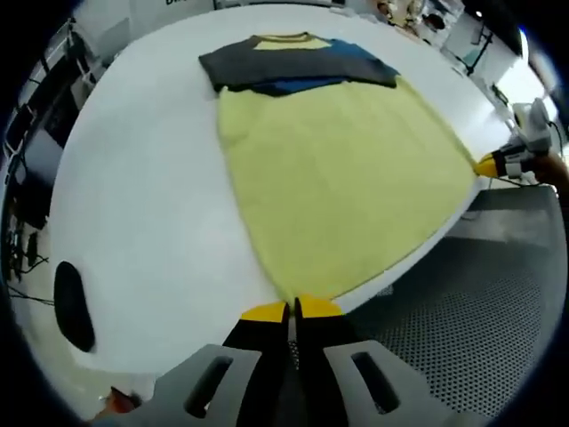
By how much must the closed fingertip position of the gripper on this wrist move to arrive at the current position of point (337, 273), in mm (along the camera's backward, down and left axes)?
(-5, -7, -38)

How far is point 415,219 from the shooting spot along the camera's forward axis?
0.152 metres

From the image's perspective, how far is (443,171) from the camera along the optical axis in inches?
7.06

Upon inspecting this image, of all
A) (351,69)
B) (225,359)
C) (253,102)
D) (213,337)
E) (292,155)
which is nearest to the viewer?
(225,359)

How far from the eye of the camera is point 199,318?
0.363 ft

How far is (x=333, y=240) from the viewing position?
0.137 metres

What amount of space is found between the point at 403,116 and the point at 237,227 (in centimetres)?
25.3

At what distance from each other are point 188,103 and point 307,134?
14.9 cm

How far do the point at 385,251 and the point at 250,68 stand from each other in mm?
262

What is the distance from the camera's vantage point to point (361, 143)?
17.1 cm

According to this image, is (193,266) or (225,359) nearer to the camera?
(225,359)

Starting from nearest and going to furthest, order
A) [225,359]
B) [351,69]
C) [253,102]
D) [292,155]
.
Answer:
[225,359]
[292,155]
[253,102]
[351,69]

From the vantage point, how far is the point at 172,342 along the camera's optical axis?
0.100 meters

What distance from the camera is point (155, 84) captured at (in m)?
0.192

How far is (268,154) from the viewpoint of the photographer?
0.155 metres

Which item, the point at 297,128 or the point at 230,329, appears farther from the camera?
the point at 297,128

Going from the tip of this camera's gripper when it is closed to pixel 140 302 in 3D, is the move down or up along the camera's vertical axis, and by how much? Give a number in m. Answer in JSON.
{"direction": "down", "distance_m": 0.024}

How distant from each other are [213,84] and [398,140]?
234 mm

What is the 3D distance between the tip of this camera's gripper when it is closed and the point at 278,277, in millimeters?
7

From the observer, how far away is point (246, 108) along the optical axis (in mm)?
173

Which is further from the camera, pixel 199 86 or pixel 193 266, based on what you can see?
pixel 199 86

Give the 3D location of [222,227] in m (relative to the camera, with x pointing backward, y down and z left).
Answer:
(-0.134, 0.011, 0.049)

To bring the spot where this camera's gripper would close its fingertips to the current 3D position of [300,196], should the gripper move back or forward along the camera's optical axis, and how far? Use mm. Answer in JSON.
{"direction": "forward", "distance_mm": 21}

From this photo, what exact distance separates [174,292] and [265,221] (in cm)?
9.0

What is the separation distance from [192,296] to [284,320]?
0.075 meters

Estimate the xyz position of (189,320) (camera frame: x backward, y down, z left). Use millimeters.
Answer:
(-109, 80, 73)

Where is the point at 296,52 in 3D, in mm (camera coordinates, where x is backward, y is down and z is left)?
(-225, -264, -13)
